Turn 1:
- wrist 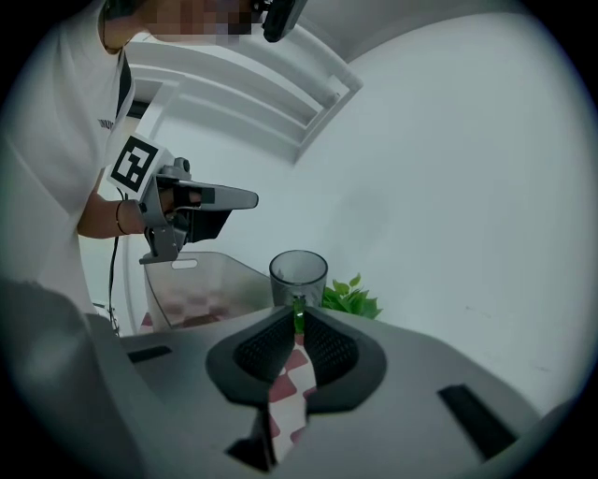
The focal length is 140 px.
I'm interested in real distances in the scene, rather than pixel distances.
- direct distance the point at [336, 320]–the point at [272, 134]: 102.7 cm.
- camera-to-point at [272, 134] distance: 78.9 cm.
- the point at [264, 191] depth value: 84.9 cm.
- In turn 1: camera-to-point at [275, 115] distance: 75.9 cm.
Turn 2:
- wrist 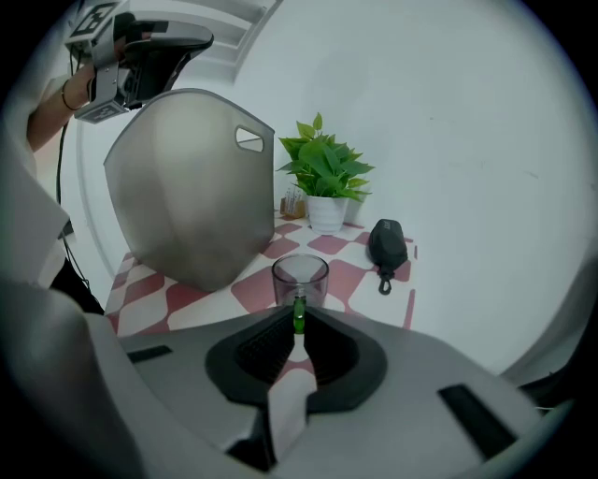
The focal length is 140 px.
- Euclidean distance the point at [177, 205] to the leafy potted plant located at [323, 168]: 24.6 cm.
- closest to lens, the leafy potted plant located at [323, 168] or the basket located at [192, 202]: The basket.
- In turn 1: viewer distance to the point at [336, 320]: 7.7 cm.
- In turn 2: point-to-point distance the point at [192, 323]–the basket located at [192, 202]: 13.2 cm.
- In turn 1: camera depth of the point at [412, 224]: 31.1 cm.
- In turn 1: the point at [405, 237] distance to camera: 32.1 cm.
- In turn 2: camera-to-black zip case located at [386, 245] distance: 20.6 cm.
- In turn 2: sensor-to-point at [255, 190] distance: 21.3 cm.
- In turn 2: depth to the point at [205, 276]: 14.8 cm.
